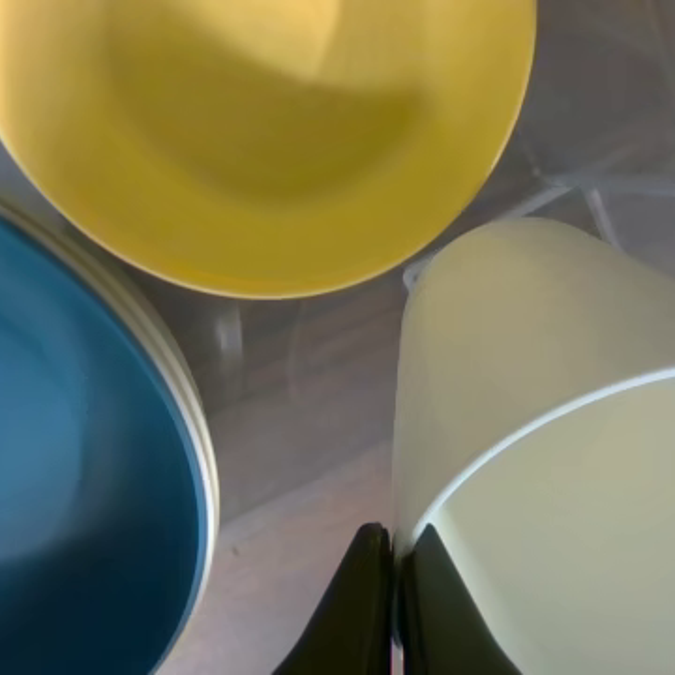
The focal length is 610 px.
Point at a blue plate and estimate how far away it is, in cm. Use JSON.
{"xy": [8, 516], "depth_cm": 21.0}
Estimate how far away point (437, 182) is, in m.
0.167
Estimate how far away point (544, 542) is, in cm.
14.1
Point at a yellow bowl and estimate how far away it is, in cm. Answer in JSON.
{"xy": [261, 137], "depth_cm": 17.8}
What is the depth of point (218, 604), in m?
0.269
